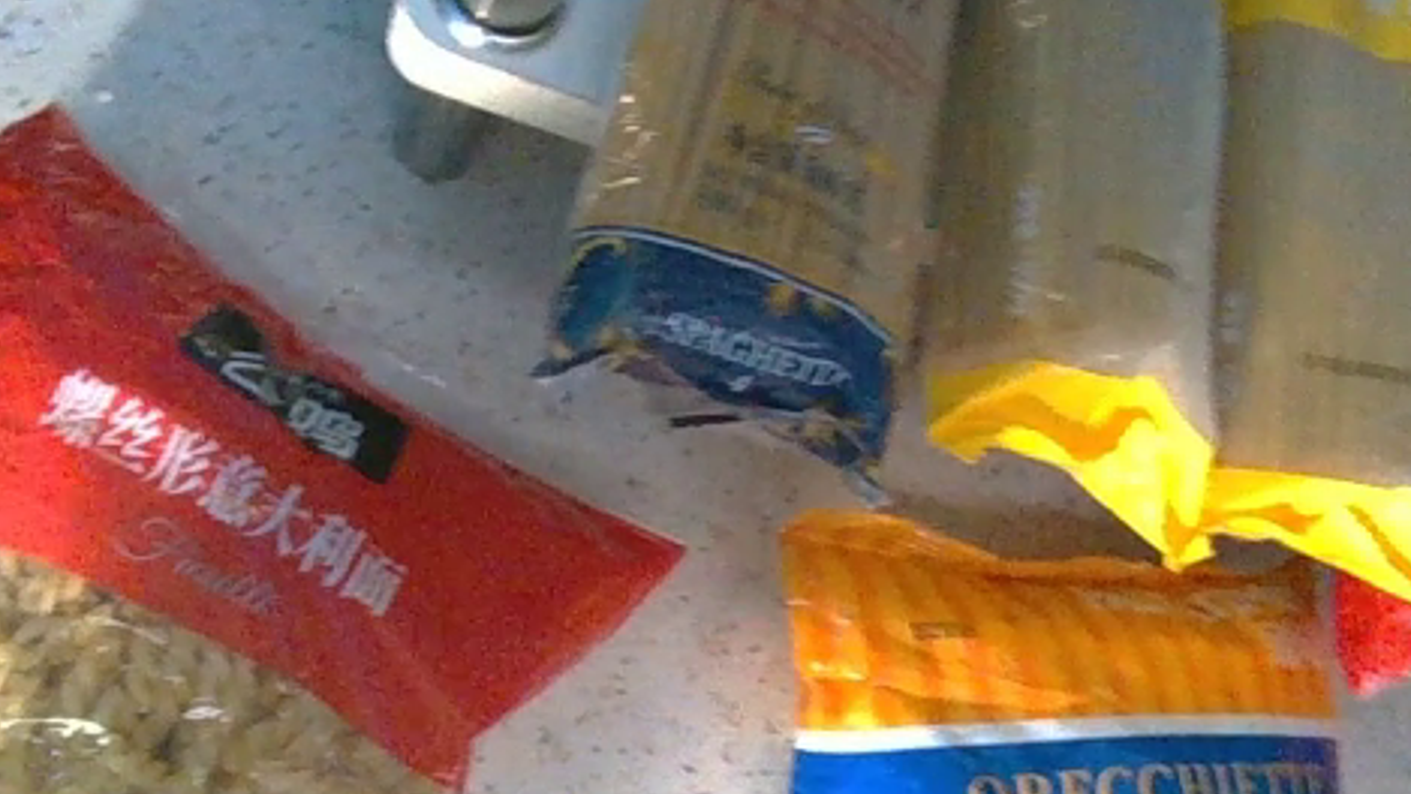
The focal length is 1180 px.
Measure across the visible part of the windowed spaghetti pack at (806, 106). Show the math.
Actual size ~ 7.0 cm
Endpoints: (627, 68), (933, 134)
Size in pixels = sqrt((933 - 627)**2 + (134 - 68)**2) = 313 px
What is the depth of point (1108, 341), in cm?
24.2
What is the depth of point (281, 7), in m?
0.31
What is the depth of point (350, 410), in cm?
24.7
